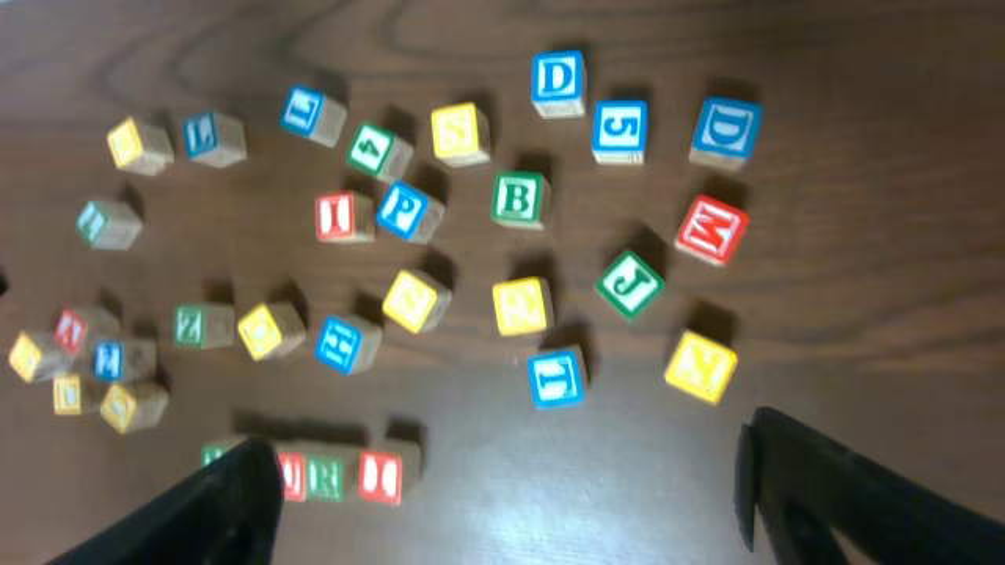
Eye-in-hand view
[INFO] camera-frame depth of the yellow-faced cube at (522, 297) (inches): 12
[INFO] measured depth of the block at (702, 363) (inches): 11
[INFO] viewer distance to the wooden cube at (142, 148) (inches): 16
